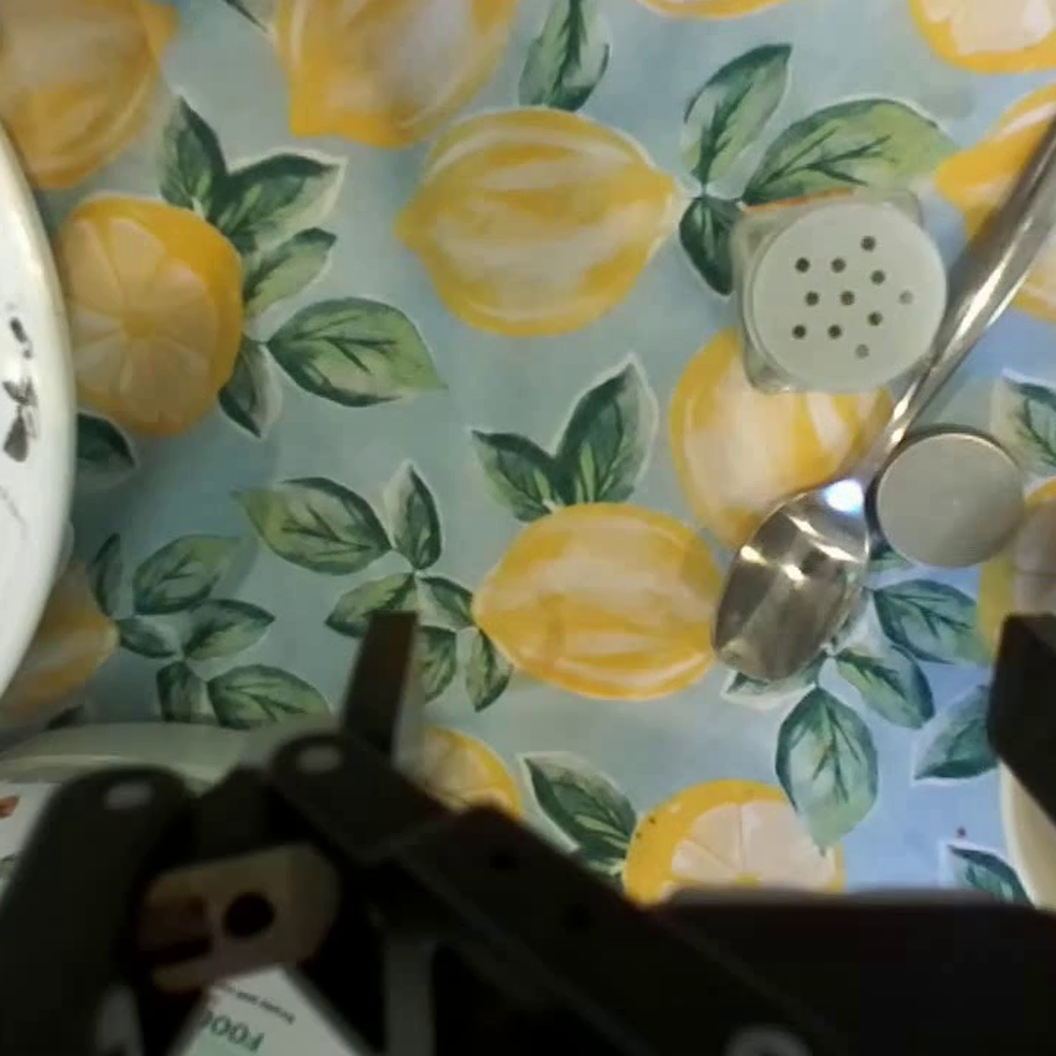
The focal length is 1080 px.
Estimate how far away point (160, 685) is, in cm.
39.1
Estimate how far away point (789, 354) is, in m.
0.228
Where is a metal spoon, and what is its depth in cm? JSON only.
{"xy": [1014, 244], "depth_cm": 30.6}
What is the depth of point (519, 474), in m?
0.350
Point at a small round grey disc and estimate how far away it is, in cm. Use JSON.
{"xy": [951, 497], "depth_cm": 32.3}
